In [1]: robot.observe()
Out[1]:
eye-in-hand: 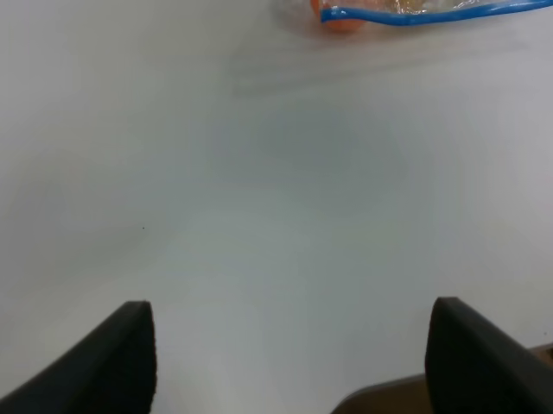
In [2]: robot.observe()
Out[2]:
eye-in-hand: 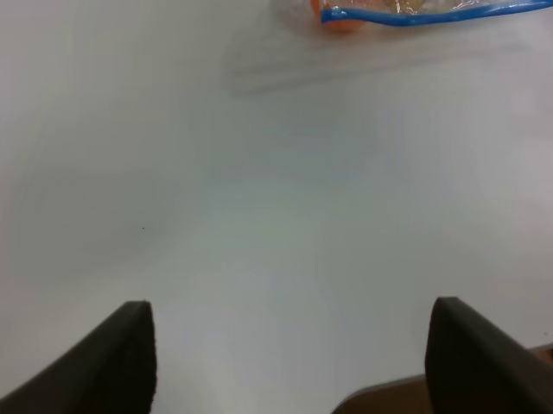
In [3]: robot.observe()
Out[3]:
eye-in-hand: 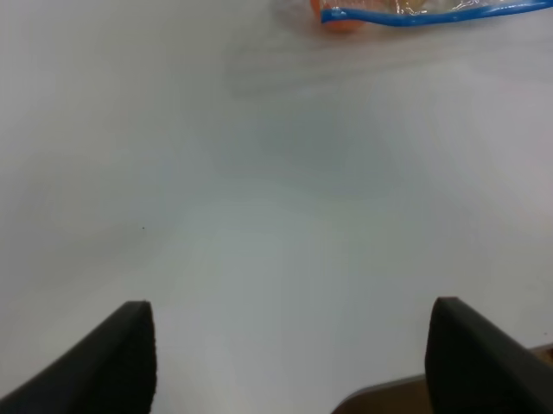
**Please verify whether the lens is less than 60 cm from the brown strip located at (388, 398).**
yes

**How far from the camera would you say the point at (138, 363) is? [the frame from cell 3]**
Estimated at 11.0 cm.

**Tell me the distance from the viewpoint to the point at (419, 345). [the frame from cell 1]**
Approximately 36.4 cm.

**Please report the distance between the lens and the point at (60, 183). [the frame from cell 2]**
The depth is 42.9 cm.

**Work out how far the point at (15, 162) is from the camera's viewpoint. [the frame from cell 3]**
43.7 cm.

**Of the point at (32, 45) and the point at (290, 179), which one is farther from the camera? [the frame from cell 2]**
Probably the point at (32, 45).

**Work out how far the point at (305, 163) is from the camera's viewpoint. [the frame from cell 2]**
It's roughly 45.2 cm from the lens.

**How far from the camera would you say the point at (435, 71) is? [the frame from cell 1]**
I'd say 52.3 cm.

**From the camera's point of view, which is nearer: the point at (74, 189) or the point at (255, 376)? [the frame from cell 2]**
Should be the point at (255, 376).

